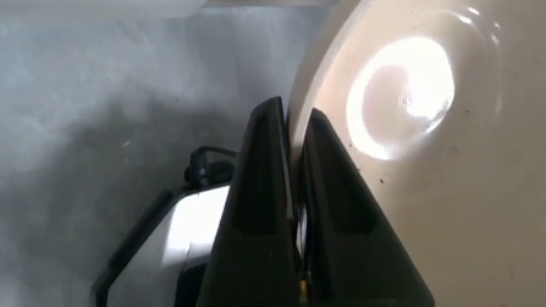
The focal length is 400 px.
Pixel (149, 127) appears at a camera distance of 28.2 in.
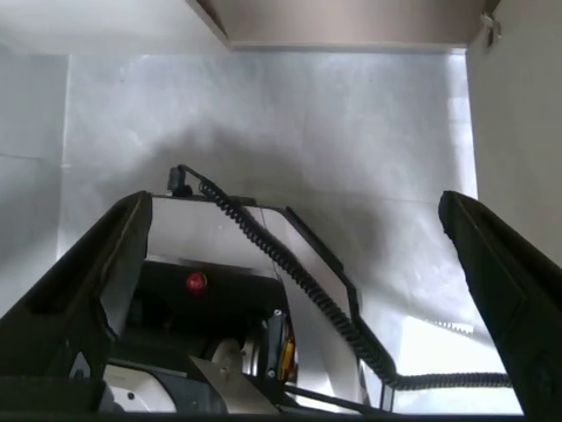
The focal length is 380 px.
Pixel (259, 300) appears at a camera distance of 22.6 in.
